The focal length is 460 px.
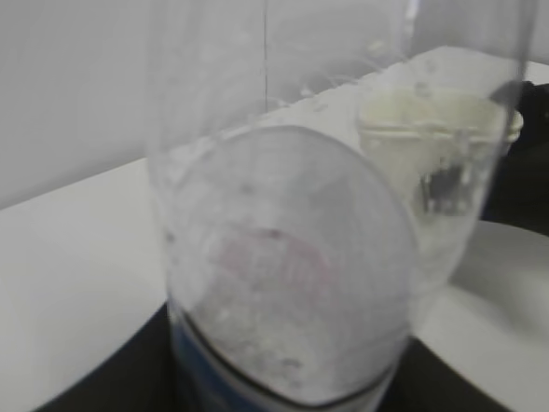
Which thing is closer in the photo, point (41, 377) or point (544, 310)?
point (41, 377)

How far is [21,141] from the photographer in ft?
1.15

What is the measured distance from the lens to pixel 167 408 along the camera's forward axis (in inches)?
3.29

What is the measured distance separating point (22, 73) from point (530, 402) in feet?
1.24

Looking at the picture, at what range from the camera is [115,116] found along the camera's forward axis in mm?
401

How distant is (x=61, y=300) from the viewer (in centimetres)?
25.1

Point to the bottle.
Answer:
(287, 258)

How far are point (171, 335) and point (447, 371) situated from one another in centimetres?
5.2

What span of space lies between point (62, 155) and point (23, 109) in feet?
0.16

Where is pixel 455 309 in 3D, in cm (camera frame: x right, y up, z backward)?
(11.0, -6.3, -28.4)

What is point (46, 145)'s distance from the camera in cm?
36.5

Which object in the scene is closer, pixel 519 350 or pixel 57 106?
pixel 519 350

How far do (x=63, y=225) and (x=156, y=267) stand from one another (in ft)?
0.24

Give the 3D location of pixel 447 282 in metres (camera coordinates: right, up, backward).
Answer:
(0.112, -0.050, -0.301)

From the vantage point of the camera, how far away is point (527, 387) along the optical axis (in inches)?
9.55

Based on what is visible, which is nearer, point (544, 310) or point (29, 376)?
point (29, 376)

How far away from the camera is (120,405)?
70mm

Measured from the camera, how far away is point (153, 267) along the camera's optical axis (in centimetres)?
28.0
